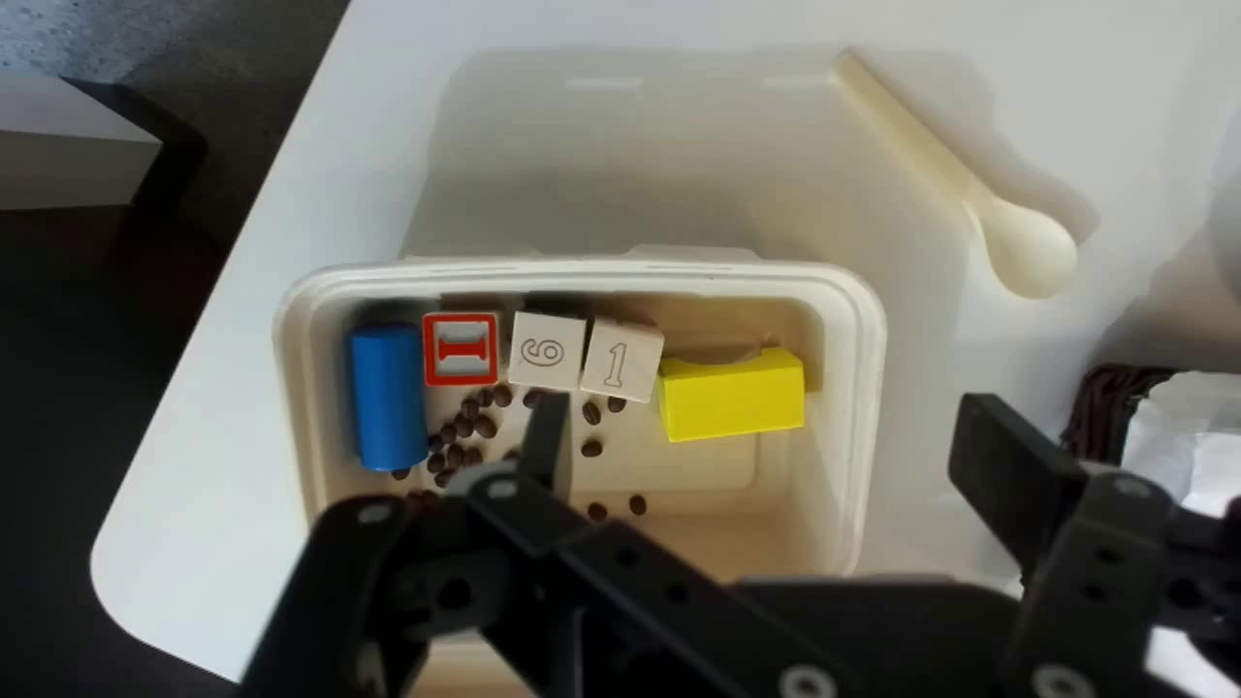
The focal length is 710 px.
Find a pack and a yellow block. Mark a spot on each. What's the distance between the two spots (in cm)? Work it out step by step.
Pack: at (1174, 429), depth ~ 26.7 cm
Yellow block: at (732, 400), depth ~ 30.2 cm
Gap across the image ~ 16.1 cm
Depth gap = 30.2 - 26.7 = 3.5 cm
Total distance = sqrt(gap across the image**2 + depth gap**2) = sqrt(16.1**2 + 3.5**2) = 16.5 cm
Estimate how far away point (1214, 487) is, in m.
0.247
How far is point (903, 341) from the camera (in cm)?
33.8
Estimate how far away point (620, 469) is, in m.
0.347
